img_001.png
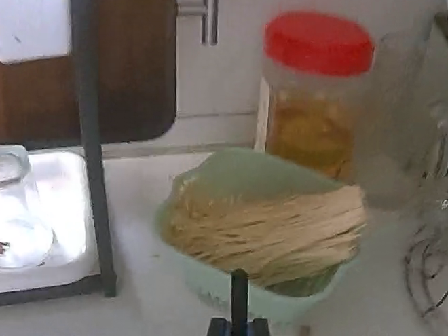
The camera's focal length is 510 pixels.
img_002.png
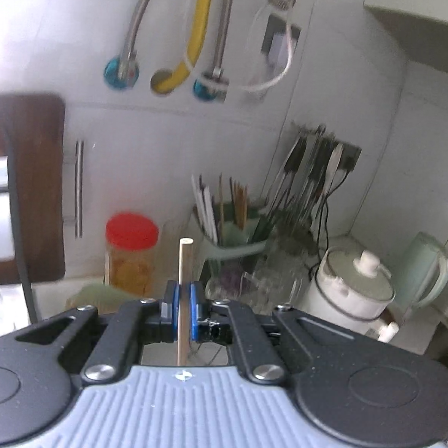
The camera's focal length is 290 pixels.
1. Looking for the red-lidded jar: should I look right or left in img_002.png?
Left
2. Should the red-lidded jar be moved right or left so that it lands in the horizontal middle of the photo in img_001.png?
Left
